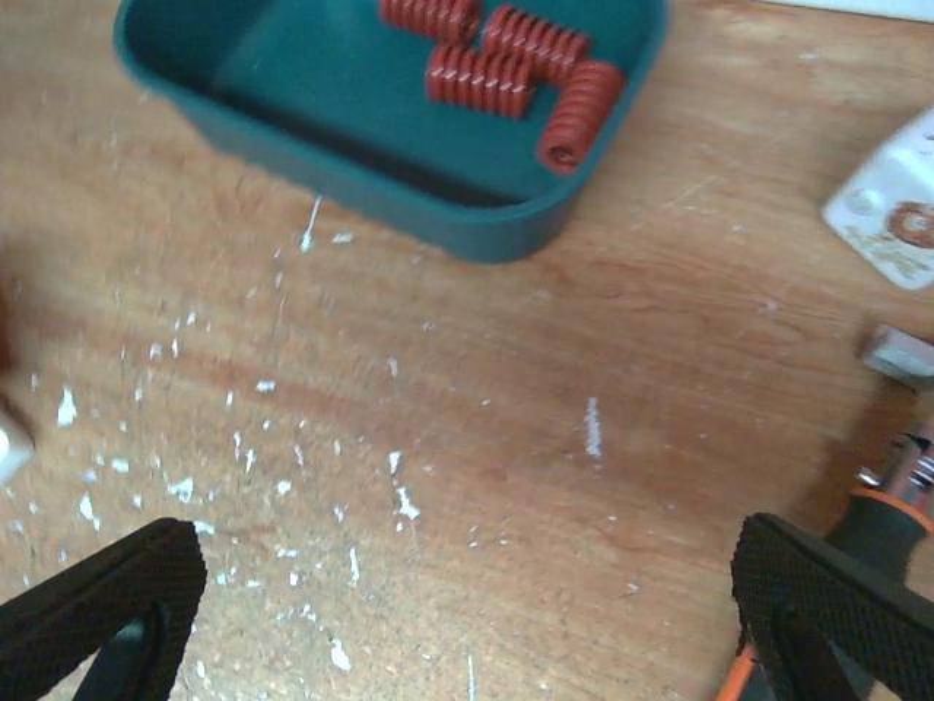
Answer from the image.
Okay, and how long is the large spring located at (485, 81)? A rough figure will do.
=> 56 mm
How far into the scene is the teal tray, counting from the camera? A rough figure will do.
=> 325 mm
